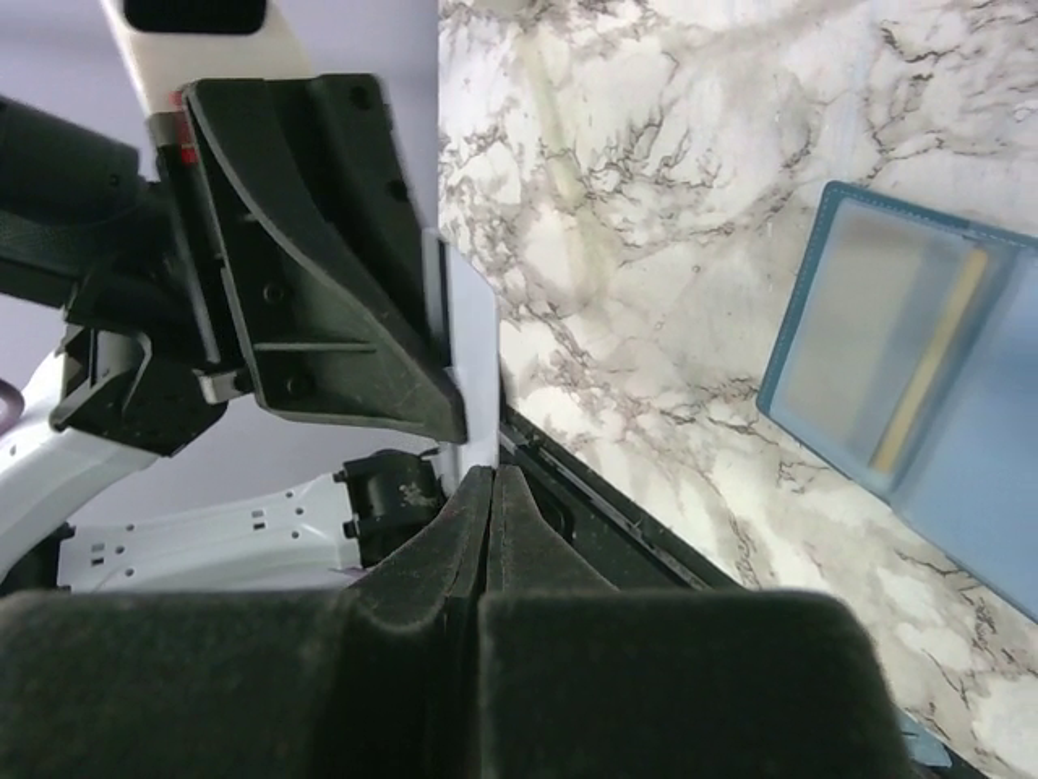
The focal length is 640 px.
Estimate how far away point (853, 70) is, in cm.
23.7
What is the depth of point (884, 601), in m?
0.25
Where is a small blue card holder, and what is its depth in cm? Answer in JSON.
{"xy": [902, 372], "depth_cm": 22.3}
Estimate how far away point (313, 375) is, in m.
0.20
